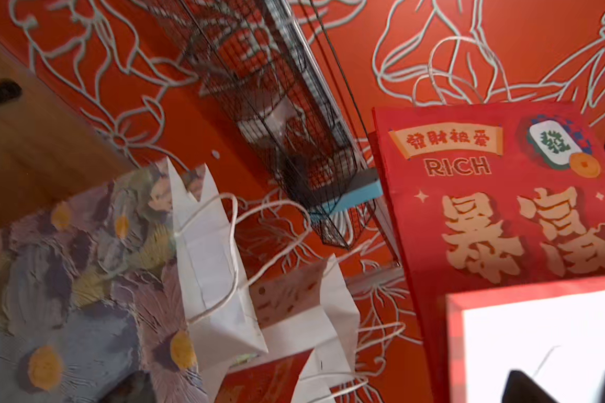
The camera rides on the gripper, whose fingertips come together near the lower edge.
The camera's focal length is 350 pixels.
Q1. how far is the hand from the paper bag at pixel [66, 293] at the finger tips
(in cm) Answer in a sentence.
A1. The paper bag at pixel [66, 293] sits 32.7 centimetres from the gripper's fingertips.

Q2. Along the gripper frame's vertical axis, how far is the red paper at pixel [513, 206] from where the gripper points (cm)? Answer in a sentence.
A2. The gripper's vertical error to the red paper at pixel [513, 206], expressed in its own frame, is 5.0 centimetres down.

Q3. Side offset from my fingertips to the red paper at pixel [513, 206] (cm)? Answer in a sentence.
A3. The left-right offset of the red paper at pixel [513, 206] with respect to the end effector is 14.9 centimetres to the right.

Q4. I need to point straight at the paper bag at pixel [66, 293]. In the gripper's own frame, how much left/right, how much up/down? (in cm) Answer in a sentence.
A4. In gripper coordinates, pointing the fingers straight at the paper bag at pixel [66, 293] calls for a shift of 23.5 centimetres to the left and 13.6 centimetres down.

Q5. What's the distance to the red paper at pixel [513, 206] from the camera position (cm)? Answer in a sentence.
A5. From the lens, the red paper at pixel [513, 206] is about 27.9 centimetres away.

